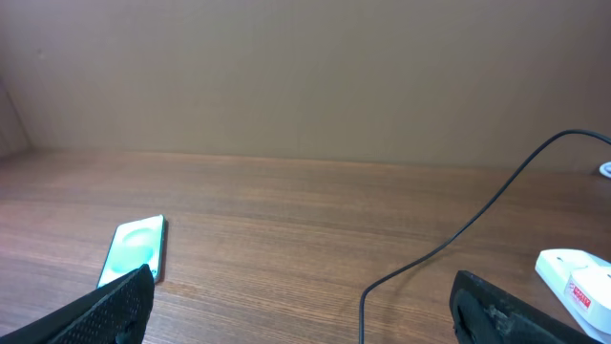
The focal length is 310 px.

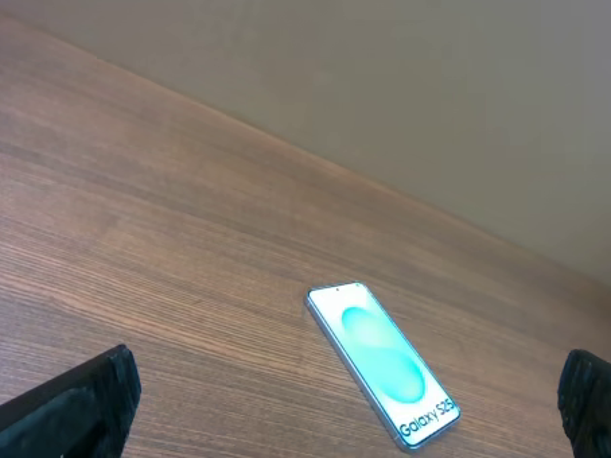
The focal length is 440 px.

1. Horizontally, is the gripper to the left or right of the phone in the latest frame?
left
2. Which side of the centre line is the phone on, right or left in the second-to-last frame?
left
